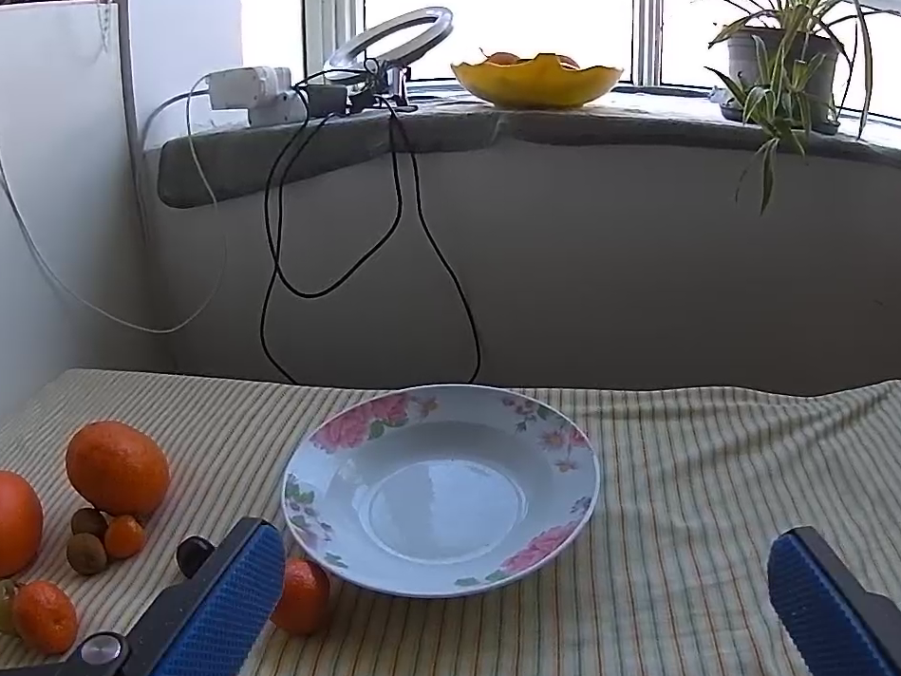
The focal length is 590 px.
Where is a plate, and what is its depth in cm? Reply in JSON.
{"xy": [457, 488], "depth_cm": 34.7}
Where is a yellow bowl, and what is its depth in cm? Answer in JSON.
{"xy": [541, 81], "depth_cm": 54.5}
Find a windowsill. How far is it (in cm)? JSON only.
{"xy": [451, 119], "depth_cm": 55.3}
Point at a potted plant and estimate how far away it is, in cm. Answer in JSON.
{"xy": [783, 42], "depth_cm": 45.3}
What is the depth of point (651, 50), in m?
1.17
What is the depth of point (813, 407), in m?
0.41
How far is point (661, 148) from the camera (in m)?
0.55
